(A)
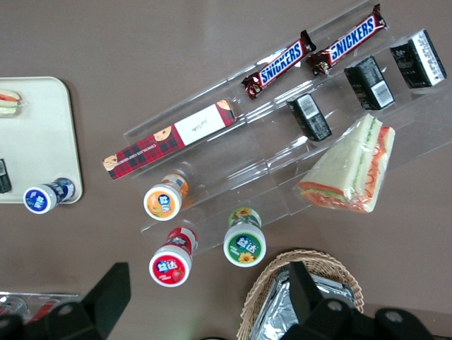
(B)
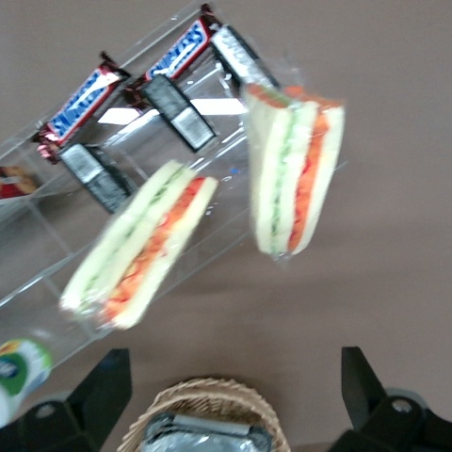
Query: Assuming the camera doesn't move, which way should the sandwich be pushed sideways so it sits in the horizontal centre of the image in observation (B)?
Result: right
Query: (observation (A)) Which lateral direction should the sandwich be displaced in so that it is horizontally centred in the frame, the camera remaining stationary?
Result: left
